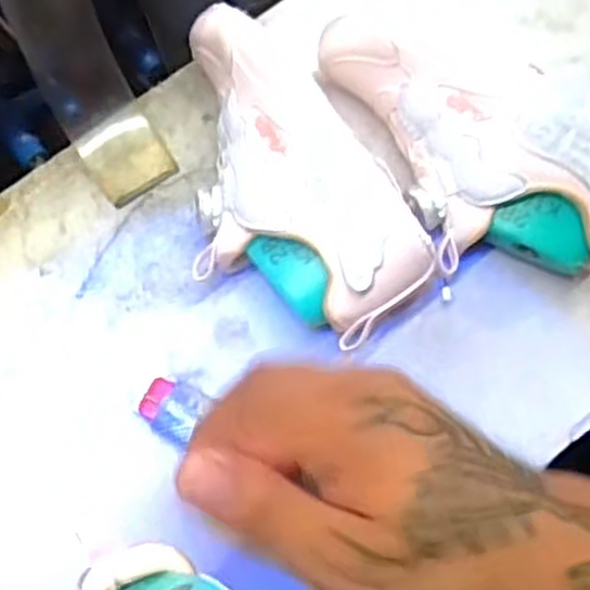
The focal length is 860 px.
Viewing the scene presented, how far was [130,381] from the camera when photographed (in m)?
0.434

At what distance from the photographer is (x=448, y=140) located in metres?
0.427

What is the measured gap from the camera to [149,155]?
474 millimetres

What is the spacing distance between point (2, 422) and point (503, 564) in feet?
0.839

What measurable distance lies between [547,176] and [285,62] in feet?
0.461

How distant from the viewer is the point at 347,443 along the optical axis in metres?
0.298

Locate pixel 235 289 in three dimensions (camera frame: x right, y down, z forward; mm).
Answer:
(-31, -3, 451)

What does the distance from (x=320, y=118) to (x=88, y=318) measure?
0.157 metres

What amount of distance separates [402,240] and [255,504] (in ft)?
0.512

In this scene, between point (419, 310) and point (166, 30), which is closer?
point (419, 310)

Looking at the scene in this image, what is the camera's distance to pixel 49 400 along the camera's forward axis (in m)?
0.431

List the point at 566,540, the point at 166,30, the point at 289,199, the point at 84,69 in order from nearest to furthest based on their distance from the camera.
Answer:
the point at 566,540 → the point at 289,199 → the point at 84,69 → the point at 166,30

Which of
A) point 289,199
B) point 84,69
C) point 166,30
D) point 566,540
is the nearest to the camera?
point 566,540

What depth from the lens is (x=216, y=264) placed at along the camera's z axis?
1.419ft

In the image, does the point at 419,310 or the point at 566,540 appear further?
the point at 419,310

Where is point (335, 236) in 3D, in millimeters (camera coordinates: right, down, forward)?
(19, -27, 403)

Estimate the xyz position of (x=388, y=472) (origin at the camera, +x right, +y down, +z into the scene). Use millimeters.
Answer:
(31, 59, 290)

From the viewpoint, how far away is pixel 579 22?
0.507 m

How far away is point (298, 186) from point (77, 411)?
6.21 inches

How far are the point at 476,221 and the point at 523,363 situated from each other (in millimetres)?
76

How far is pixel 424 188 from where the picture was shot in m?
0.441

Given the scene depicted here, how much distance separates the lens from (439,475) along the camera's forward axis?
11.54 inches
